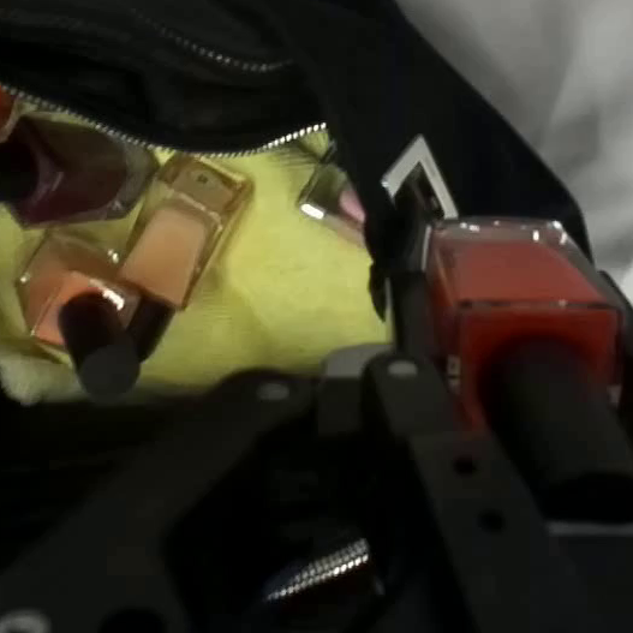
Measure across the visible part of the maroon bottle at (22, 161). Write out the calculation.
Physical size ≈ 2.9 cm
Edges: (14, 214), (29, 118)
Apparent size = √((29 − 14)² + (214 − 118)²) = 97 px
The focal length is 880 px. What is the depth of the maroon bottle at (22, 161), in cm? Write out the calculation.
Distance = focal length × physical size ÷ apparent size = 880 × 2.9 ÷ 97 = 26.3 cm
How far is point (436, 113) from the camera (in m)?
0.223
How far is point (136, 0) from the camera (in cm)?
21.5
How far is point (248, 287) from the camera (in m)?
0.298
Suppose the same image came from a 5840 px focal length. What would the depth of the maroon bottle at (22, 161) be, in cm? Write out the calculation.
Distance = focal length × physical size ÷ apparent size = 5840 × 2.9 ÷ 97 = 174.6 cm
